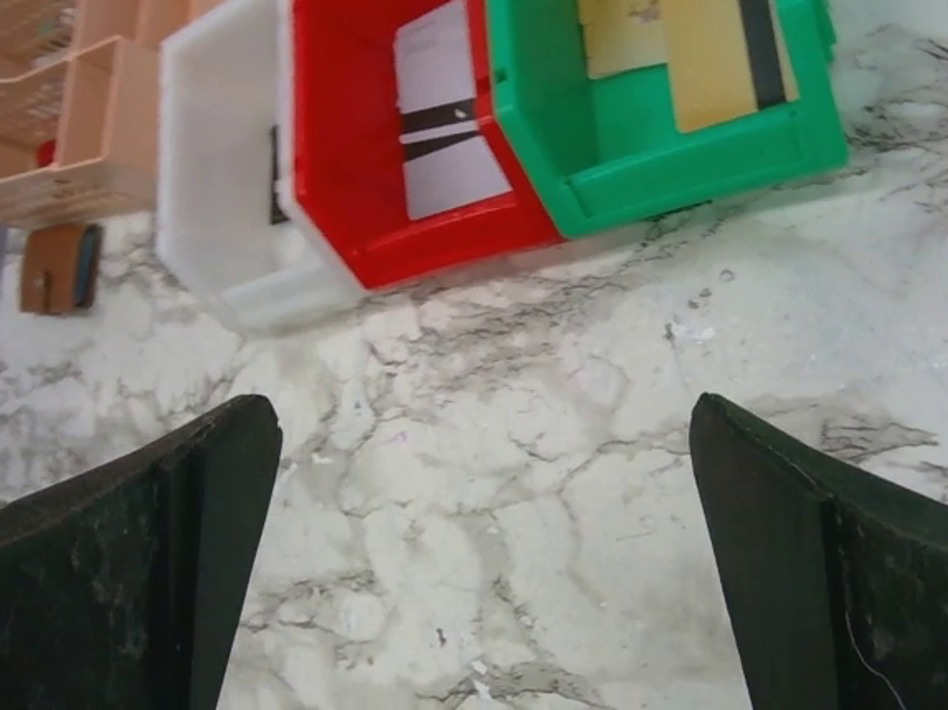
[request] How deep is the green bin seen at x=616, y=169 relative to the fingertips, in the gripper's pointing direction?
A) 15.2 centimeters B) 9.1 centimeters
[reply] A
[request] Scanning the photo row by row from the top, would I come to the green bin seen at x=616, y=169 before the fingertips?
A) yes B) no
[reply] A
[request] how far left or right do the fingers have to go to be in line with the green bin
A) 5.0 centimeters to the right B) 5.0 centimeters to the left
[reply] A
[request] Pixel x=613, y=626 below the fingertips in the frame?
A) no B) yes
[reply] B
